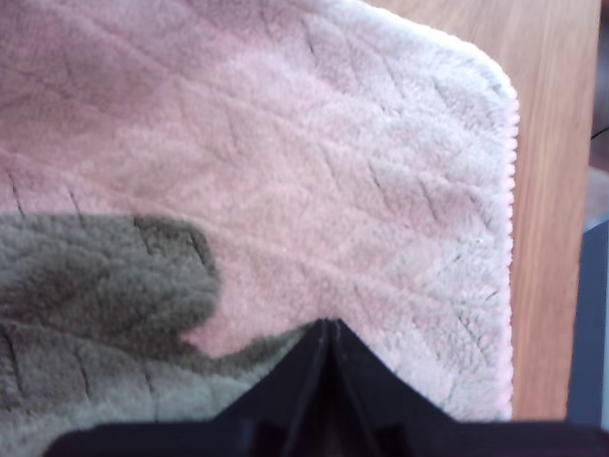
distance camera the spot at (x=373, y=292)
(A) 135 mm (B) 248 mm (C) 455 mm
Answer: A
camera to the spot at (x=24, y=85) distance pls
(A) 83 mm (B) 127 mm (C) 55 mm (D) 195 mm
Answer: B
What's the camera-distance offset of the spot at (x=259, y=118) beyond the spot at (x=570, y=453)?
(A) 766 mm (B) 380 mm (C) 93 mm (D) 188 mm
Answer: C
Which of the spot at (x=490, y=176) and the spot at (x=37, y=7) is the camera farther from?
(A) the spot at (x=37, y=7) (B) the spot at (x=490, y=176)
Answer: B
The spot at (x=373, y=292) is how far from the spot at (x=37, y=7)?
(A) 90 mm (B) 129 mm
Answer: B
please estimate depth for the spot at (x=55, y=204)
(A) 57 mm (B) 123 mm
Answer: B
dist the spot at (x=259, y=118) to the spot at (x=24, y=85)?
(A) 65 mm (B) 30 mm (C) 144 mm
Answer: A
